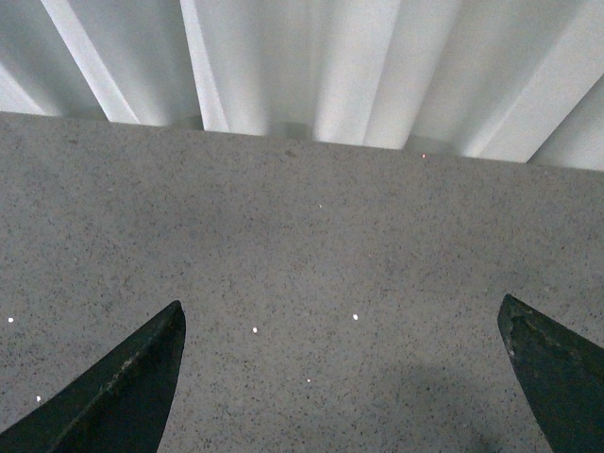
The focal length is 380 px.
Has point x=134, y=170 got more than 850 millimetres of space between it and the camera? no
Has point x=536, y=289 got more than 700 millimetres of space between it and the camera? no
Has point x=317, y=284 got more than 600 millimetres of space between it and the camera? no
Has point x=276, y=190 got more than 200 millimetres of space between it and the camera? yes
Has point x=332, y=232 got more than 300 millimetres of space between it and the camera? yes
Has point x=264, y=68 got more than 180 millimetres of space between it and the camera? yes
